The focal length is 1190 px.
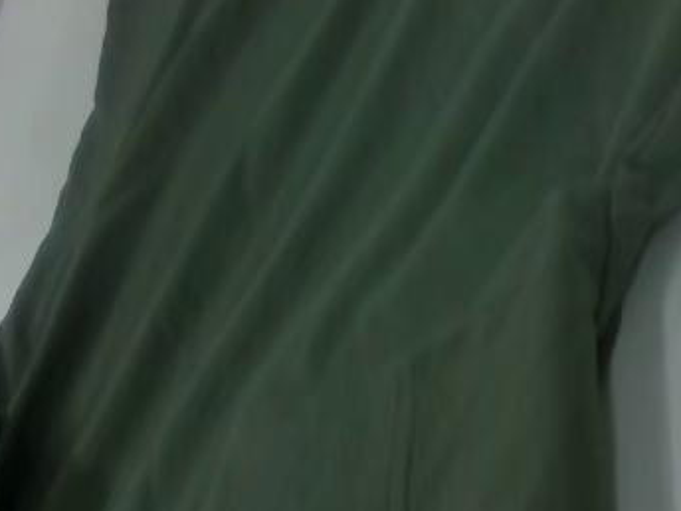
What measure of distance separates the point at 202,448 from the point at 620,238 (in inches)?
7.26

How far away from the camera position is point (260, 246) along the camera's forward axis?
469mm

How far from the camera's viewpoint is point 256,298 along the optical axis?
0.445 m

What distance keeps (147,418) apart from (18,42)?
2.314ft

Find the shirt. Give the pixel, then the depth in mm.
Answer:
(359, 313), 385 mm

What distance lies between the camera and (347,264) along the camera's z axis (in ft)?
1.338

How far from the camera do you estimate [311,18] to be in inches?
21.35

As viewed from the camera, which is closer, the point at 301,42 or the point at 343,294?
the point at 343,294

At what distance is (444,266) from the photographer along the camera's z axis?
35.8cm

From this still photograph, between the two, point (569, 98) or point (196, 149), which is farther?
point (196, 149)

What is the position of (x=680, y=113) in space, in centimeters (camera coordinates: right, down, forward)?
(8.8, -3.6, 31.4)

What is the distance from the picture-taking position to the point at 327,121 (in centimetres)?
47.8

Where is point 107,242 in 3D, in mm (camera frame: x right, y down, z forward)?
(-115, -6, 593)

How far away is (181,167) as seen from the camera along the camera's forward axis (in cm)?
58.4

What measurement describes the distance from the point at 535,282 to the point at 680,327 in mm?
50

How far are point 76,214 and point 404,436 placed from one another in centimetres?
39.4

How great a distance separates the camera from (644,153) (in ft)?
1.037

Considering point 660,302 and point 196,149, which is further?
point 196,149
